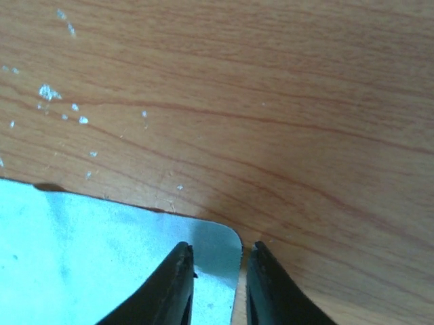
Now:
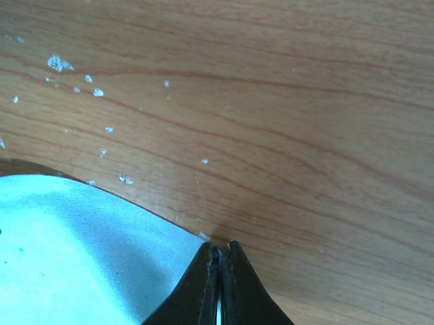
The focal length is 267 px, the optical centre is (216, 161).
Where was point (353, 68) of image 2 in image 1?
[322, 104]
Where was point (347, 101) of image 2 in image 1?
[316, 136]
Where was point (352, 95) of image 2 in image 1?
[321, 130]
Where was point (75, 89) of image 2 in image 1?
[63, 116]
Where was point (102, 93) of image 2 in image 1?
[86, 121]
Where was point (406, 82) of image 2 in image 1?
[375, 120]
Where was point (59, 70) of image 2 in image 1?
[49, 98]
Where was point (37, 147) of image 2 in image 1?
[31, 167]
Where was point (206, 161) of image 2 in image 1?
[181, 187]
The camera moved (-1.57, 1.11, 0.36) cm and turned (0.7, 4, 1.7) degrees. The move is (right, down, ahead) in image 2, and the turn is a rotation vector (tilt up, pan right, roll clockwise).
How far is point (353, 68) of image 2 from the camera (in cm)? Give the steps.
In image 1: (322, 104)
Lens distortion: small
Corrected for the turn = (322, 104) rotated by (-0.7, -4, -1.7) degrees = (299, 106)
Disparity in x = 299 - 353 = -54 px
Pixels from centre = 299 - 216 = 83 px
Depth = (focal length * move right - pixels from centre * move ahead) / disparity = (267 * (-1.57) - 83 * 0.36) / (-54) = (-419.19 - 29.88) / (-54) = -449.07 / (-54) = 8.3 cm
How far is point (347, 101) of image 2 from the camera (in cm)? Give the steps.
In image 1: (316, 136)
Lens distortion: small
Corrected for the turn = (316, 136) rotated by (-0.7, -4, -1.7) degrees = (294, 137)
Disparity in x = 294 - 347 = -53 px
Pixels from centre = 294 - 216 = 78 px
Depth = (focal length * move right - pixels from centre * move ahead) / disparity = (267 * (-1.57) - 78 * 0.36) / (-53) = (-419.19 - 28.08) / (-53) = -447.27 / (-53) = 8.4 cm
